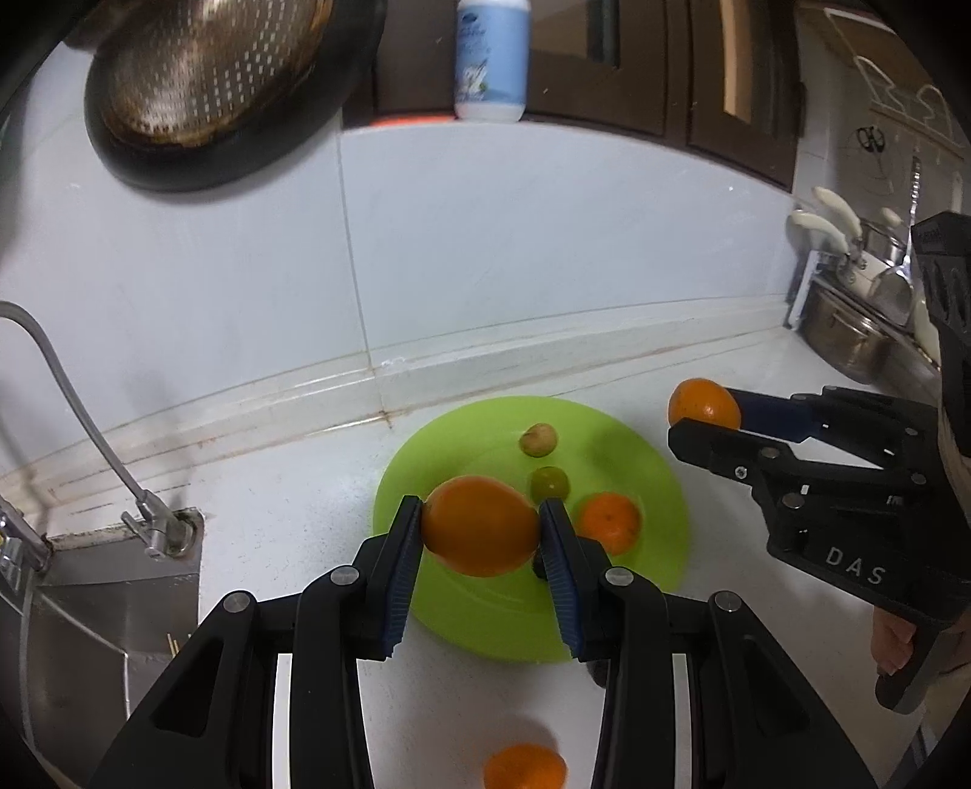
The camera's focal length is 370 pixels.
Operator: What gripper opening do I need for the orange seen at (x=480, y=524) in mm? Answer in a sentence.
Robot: I'd estimate 36 millimetres.
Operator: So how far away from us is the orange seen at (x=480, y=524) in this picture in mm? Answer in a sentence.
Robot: The depth is 104 millimetres.
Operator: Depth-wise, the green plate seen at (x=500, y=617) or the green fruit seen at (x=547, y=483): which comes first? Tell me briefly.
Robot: the green plate
